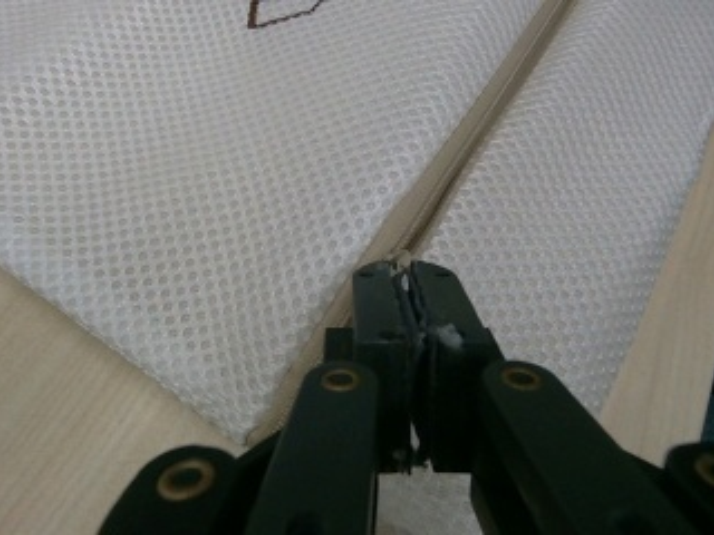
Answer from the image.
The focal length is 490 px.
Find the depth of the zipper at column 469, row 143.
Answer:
6.6 in
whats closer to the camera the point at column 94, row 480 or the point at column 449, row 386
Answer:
the point at column 449, row 386
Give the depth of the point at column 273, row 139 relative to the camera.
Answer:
6.5 in
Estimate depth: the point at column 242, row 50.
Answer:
7.1 in
